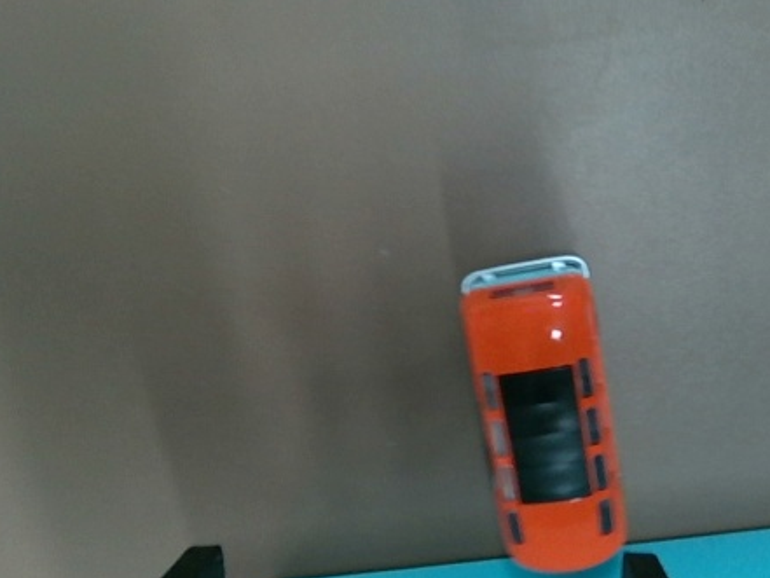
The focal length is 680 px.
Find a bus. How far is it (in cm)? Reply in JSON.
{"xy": [547, 439], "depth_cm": 24.6}
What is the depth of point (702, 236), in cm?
27.7
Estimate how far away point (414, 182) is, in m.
0.283
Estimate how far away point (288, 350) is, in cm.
30.4
